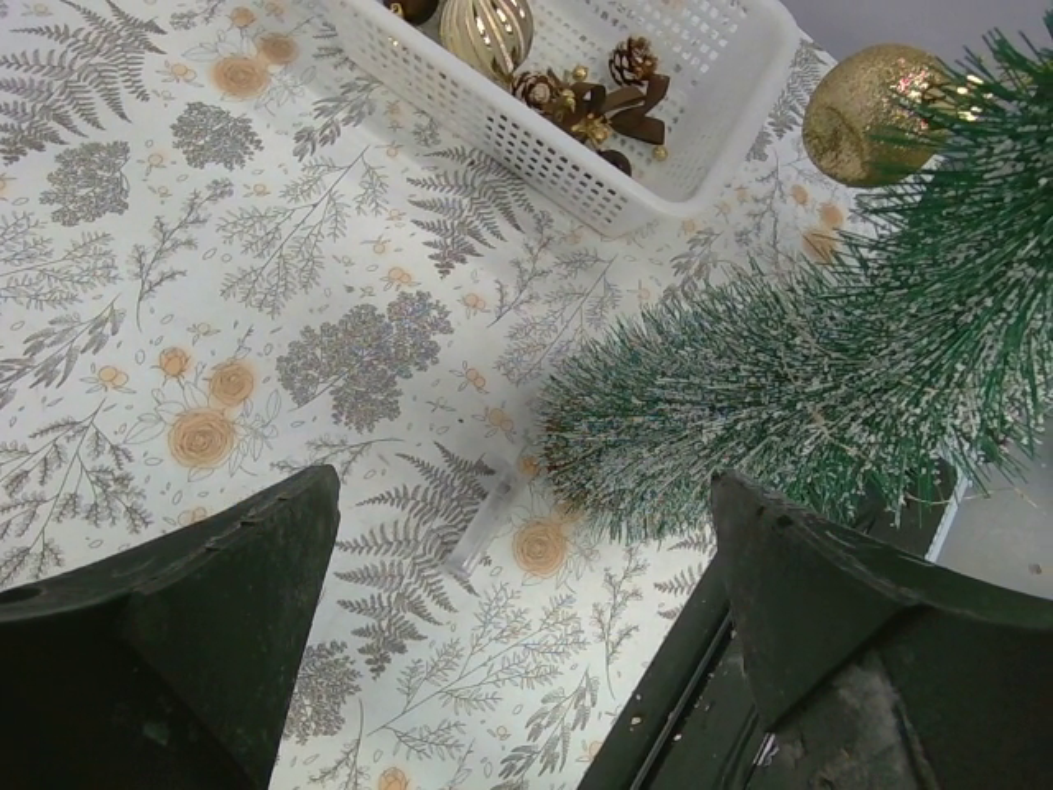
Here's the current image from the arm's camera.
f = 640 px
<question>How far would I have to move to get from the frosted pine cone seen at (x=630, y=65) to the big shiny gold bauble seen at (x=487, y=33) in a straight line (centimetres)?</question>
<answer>approximately 14.4 centimetres</answer>
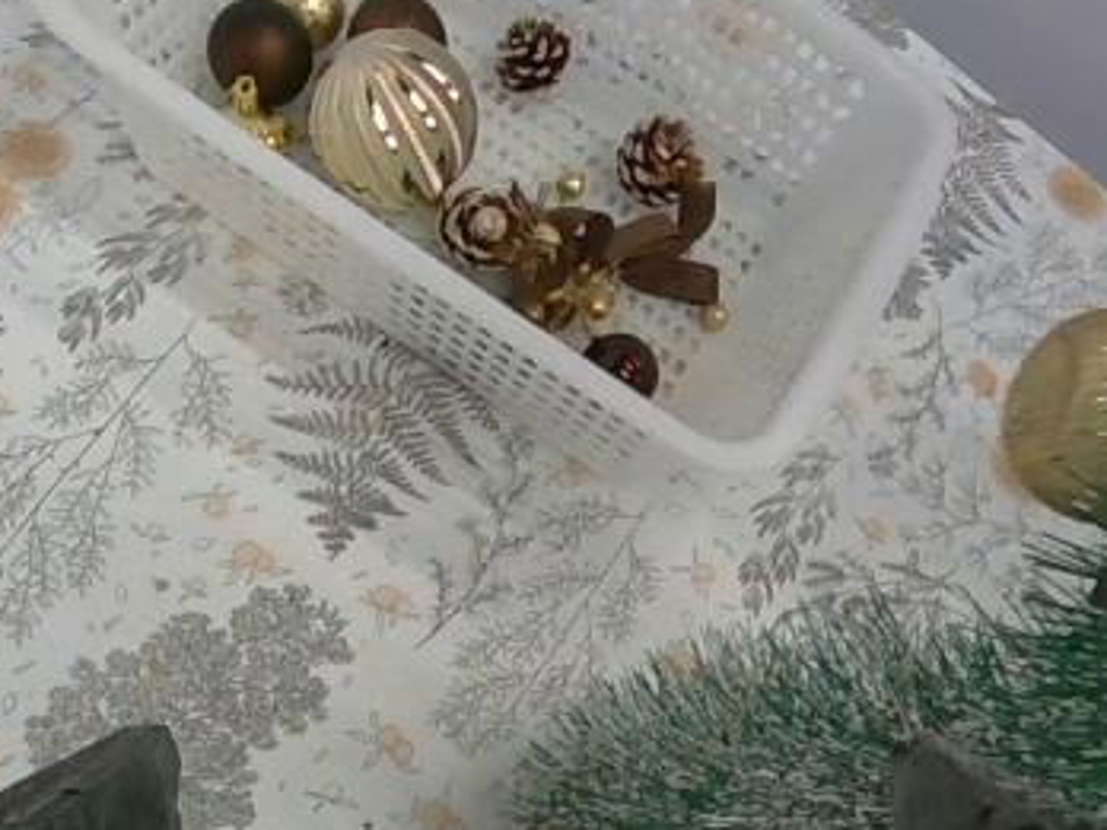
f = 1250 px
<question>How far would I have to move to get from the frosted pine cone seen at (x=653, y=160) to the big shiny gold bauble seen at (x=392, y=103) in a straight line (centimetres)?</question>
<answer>approximately 14.5 centimetres</answer>
